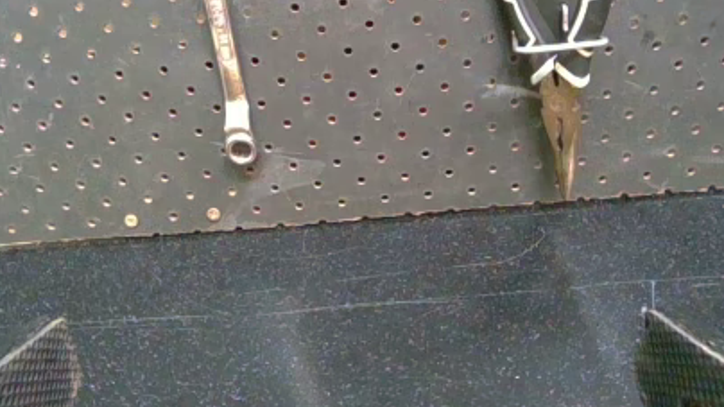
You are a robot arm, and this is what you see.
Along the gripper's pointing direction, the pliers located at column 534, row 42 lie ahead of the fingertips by 0.233 m.
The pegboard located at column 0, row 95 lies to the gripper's left.
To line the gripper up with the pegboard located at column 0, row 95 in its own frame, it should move 0.212 m left and 0.055 m down.
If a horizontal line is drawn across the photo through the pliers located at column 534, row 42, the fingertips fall below it.
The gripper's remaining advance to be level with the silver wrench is 0.221 m.
